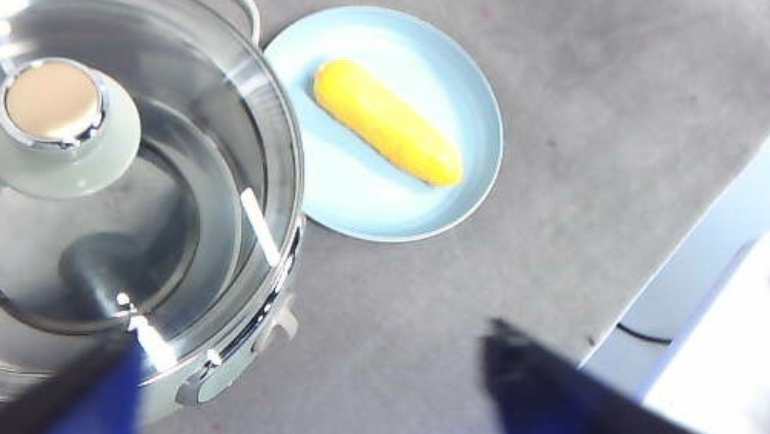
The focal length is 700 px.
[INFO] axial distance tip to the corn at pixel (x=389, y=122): 0.39 m
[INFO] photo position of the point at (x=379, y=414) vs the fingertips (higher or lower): Lower
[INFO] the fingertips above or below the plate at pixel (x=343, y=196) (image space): Below
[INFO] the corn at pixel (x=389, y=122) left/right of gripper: Right
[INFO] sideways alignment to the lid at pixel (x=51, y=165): Left by 0.12 m
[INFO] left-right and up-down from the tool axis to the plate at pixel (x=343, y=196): Right by 0.02 m and down by 0.11 m
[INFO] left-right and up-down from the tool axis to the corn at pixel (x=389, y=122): Right by 0.05 m and down by 0.05 m
